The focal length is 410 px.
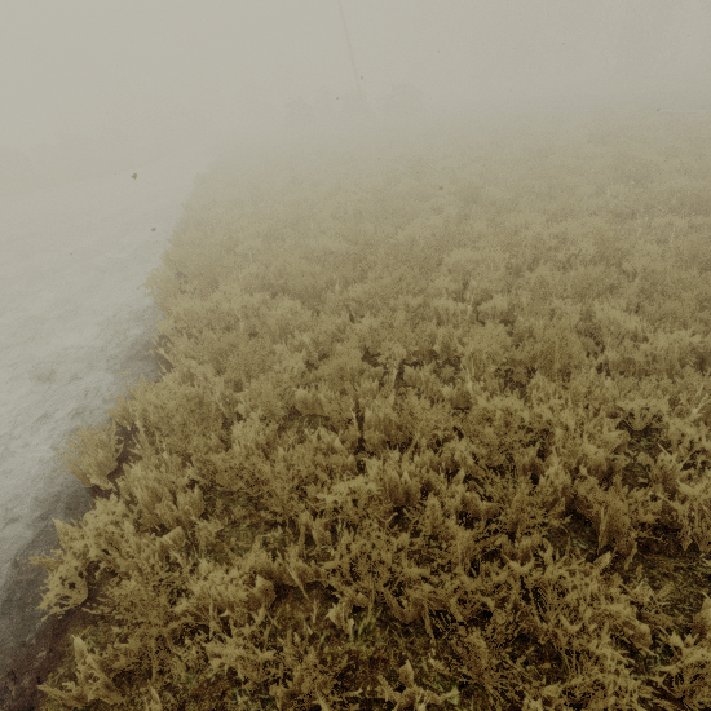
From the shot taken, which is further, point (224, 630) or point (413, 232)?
point (413, 232)

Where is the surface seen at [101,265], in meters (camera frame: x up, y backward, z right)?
(2.44, -10.77, -6.87)

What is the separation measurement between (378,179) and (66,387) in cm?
986

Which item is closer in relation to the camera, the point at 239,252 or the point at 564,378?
the point at 564,378

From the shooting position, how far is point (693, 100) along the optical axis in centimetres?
1904

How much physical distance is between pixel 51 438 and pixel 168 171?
28005 millimetres

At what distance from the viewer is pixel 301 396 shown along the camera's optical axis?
179 inches

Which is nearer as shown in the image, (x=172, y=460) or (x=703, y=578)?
(x=703, y=578)

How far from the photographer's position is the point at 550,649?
264cm

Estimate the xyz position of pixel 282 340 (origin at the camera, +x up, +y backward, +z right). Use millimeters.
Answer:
(207, -5401, -971)

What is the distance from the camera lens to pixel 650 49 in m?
30.5

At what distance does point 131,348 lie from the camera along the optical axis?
21.4 feet

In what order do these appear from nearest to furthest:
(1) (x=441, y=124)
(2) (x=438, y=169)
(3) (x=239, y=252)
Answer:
(3) (x=239, y=252), (2) (x=438, y=169), (1) (x=441, y=124)

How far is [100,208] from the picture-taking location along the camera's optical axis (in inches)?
714

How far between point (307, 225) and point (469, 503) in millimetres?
7440

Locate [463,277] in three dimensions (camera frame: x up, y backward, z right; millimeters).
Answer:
(1288, -6752, 1740)

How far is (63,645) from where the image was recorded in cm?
291

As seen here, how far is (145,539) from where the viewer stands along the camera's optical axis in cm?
320

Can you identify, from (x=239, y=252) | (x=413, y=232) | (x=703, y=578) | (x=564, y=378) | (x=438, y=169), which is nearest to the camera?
(x=703, y=578)

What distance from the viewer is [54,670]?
110 inches

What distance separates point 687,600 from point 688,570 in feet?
0.72

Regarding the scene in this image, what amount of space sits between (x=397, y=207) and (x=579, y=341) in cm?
640
